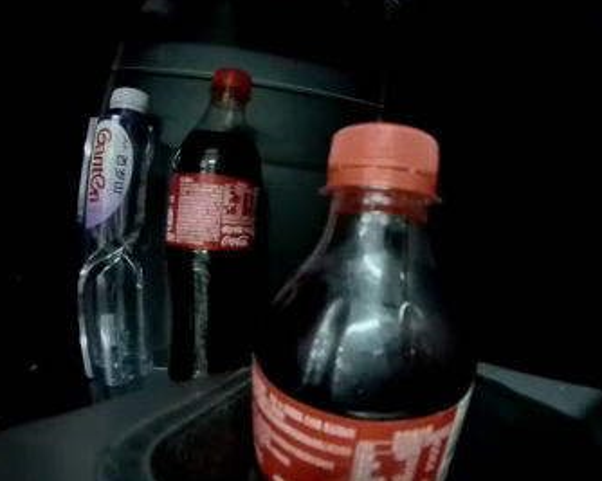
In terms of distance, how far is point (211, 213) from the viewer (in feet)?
0.549

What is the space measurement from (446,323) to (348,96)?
28.1 centimetres

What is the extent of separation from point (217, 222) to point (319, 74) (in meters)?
0.206

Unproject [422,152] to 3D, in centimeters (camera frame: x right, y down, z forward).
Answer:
(2.6, -2.0, 5.3)

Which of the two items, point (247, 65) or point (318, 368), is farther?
point (247, 65)

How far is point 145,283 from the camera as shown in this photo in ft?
0.735

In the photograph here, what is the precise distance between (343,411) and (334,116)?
28.0 centimetres

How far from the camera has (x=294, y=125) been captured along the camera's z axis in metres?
0.268

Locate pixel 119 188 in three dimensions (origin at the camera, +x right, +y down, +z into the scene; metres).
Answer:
(-0.134, -0.038, 0.188)

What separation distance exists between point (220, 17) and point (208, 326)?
0.988ft

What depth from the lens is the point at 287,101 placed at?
265 mm

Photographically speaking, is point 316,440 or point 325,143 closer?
point 316,440

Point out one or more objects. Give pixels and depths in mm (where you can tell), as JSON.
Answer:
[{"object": "dark cola bottle", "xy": [361, 359], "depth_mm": 50}, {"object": "clear water bottle", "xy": [114, 242]}]

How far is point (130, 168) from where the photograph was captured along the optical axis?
19.1 cm

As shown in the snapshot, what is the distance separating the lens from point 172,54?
0.241 metres

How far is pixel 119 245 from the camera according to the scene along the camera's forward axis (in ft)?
0.649

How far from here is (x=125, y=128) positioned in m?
0.186

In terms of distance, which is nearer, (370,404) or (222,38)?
(370,404)
